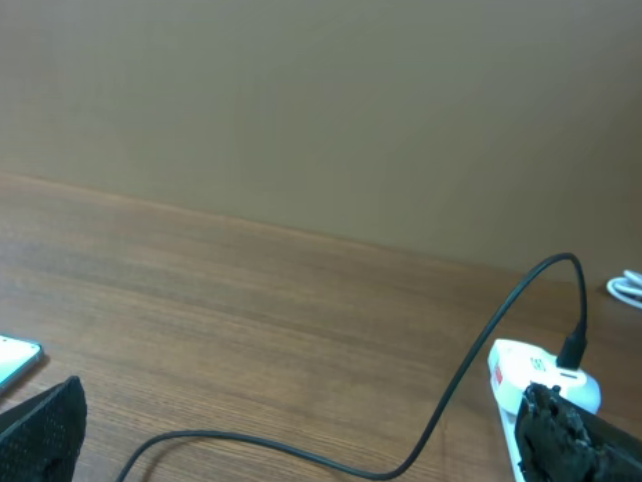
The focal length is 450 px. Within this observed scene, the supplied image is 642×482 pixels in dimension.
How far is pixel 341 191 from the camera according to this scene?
607mm

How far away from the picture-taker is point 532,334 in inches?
18.92

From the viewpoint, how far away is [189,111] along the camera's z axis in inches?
23.32

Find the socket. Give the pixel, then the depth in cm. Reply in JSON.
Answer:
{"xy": [522, 365], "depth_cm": 33.3}

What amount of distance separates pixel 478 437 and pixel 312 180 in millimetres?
375

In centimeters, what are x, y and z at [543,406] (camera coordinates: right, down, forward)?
(4.3, 3.2, 8.7)

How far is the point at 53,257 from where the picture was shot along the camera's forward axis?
47.6cm

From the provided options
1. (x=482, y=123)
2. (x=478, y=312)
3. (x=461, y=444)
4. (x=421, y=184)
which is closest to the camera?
(x=461, y=444)

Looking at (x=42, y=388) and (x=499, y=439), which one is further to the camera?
(x=499, y=439)

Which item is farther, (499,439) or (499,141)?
(499,141)

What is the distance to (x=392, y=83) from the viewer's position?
1.781ft

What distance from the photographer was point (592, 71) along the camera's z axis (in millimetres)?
508

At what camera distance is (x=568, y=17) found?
490 millimetres

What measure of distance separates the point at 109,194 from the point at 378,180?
395 millimetres

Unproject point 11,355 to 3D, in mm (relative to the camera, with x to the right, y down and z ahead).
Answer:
(-235, 87, 328)

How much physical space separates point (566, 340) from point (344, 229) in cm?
34.4

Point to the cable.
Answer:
(436, 412)

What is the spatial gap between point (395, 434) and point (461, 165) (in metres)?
0.360

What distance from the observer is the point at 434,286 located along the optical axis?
54.3cm
